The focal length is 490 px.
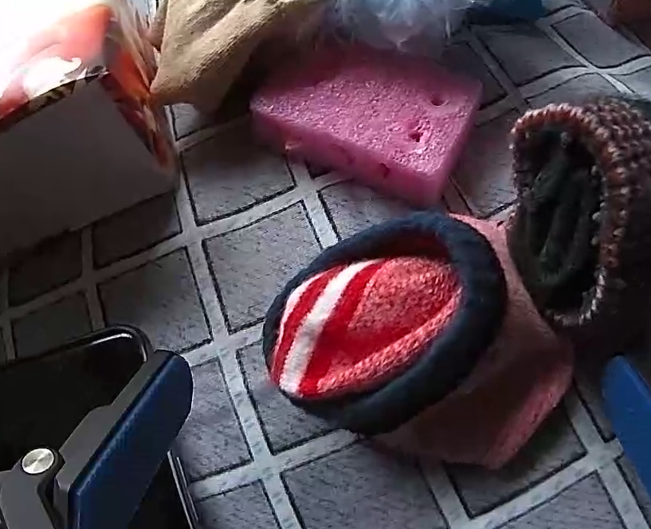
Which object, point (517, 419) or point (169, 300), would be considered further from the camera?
point (169, 300)

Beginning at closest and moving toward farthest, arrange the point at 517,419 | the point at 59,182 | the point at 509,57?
1. the point at 517,419
2. the point at 59,182
3. the point at 509,57

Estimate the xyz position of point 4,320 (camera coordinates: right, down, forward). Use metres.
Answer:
(-0.126, 0.025, 0.161)

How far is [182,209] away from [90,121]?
4.7 cm

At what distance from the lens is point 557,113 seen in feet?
0.316

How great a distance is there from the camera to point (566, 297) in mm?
106

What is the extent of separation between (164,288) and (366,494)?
0.294ft

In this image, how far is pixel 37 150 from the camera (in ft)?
0.432

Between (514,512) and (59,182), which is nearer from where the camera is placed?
(514,512)

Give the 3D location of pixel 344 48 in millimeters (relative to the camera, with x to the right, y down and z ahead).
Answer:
(5, -74, 158)

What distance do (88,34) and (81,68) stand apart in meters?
0.017

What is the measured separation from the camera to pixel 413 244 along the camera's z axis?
11.9 cm

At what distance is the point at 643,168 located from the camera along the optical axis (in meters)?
0.085

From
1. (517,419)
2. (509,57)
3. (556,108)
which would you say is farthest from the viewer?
(509,57)

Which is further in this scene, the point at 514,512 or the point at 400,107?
the point at 400,107

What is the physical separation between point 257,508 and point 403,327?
0.068m

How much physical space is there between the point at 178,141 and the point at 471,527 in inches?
6.43

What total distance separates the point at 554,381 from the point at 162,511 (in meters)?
0.116

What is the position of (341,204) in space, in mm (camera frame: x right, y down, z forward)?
(5, -19, 158)

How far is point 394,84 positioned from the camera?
15.2cm

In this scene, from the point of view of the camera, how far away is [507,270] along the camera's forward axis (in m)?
0.119

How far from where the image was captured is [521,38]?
17.8 centimetres

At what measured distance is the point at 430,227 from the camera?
117 millimetres
